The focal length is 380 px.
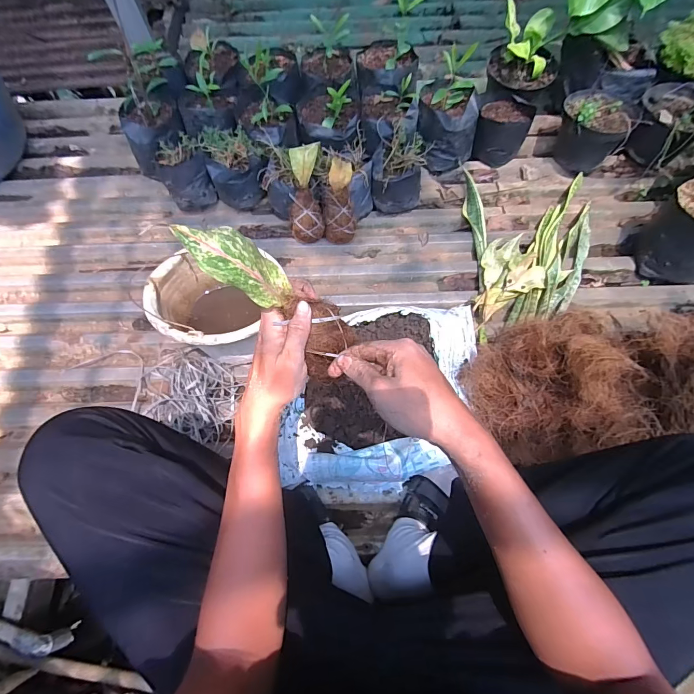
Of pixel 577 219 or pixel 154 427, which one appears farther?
pixel 577 219

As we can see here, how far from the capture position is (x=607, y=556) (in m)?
0.380

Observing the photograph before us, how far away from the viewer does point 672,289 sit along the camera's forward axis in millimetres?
857

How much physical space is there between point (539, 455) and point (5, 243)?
1.294 m

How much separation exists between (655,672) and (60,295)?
115.6 centimetres

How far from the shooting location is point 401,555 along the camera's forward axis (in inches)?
21.69

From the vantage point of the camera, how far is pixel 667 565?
0.348m

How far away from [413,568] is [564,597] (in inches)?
10.85

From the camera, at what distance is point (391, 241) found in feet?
3.016

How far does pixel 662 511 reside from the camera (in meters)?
0.353

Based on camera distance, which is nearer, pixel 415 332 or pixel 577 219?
pixel 415 332

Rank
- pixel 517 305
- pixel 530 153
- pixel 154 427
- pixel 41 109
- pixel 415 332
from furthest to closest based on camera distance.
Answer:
pixel 41 109
pixel 530 153
pixel 517 305
pixel 415 332
pixel 154 427

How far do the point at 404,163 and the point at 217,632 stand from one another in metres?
0.916

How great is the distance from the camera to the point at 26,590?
26.09 inches

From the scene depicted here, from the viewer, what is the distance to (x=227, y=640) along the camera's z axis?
13.27 inches

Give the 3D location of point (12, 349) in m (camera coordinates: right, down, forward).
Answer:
(-0.750, 0.005, 0.844)

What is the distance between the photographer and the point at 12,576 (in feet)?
2.179

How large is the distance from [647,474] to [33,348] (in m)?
1.122

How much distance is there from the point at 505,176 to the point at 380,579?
98.7 cm

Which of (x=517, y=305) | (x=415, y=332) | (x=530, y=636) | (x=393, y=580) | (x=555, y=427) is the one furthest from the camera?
(x=517, y=305)

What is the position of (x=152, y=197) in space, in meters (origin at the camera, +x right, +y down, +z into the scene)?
(-0.519, -0.398, 1.003)

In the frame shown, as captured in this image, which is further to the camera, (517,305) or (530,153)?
(530,153)

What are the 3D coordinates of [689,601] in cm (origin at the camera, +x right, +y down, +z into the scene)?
(30.6, 22.8, 33.7)
